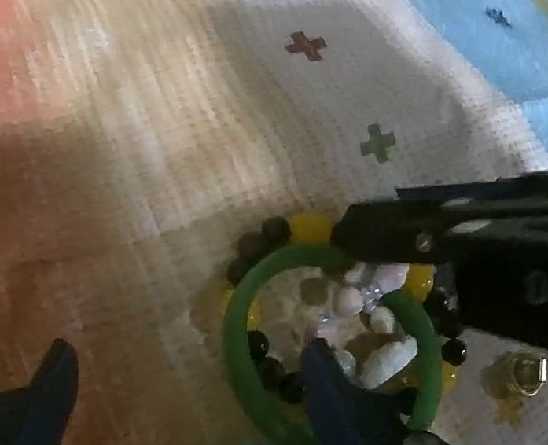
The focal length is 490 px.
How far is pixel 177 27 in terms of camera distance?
0.647 ft

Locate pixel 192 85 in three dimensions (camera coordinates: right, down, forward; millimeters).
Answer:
(-31, -54, 184)

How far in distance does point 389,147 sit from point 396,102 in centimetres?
2.5

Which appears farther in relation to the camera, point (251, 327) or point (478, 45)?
point (478, 45)

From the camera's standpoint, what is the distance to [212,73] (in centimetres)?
18.9

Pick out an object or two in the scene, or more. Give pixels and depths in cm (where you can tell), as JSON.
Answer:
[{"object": "green bangle", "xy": [244, 296]}, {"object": "gold ring", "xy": [523, 374]}, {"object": "striped cloth", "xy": [102, 44], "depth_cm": 18.5}]

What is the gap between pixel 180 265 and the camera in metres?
0.152

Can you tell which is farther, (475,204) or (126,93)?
(126,93)

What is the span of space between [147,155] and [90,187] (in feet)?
0.077

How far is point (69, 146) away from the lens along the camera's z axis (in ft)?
0.532

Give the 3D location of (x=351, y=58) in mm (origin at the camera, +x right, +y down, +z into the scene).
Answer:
(37, -73, 208)

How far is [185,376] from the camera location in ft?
0.448

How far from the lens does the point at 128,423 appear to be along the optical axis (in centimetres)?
12.6

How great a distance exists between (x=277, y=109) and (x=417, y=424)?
0.125 m

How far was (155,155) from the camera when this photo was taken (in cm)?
16.7

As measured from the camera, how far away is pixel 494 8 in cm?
26.2

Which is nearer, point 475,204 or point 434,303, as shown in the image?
point 475,204
